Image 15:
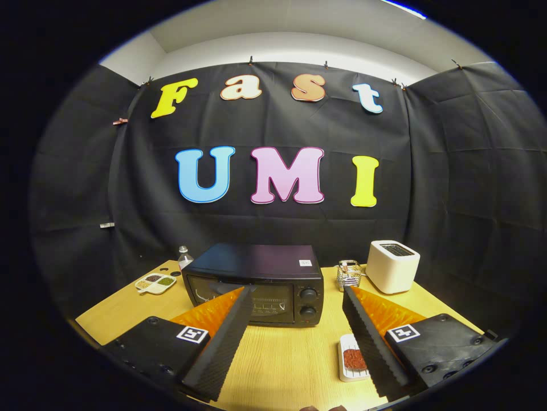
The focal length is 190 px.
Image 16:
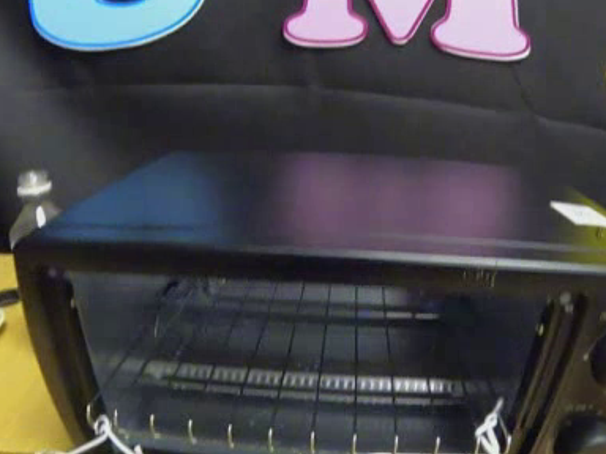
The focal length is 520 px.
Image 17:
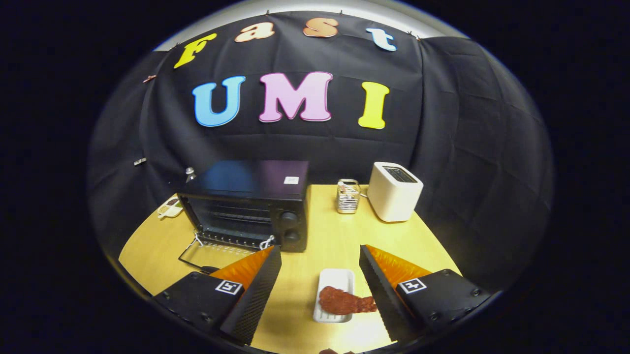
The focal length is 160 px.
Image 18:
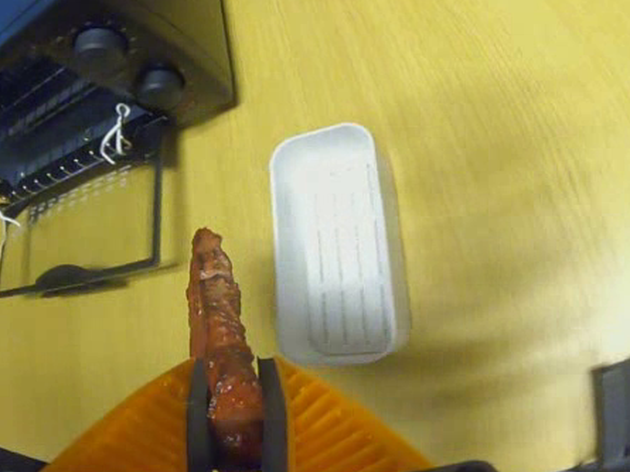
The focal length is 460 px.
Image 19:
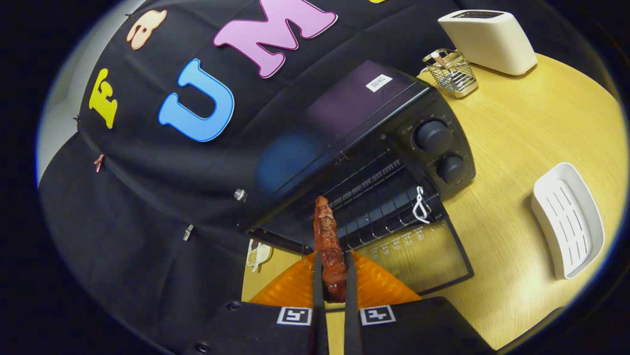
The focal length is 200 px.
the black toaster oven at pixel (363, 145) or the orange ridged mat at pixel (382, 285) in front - The orange ridged mat
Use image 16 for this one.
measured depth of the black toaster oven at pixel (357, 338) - 373 mm
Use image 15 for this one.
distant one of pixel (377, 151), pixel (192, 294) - Pixel (377, 151)
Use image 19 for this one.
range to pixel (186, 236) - 859 mm
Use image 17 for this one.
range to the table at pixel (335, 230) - 467 mm
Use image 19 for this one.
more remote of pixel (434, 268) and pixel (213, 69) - Pixel (213, 69)
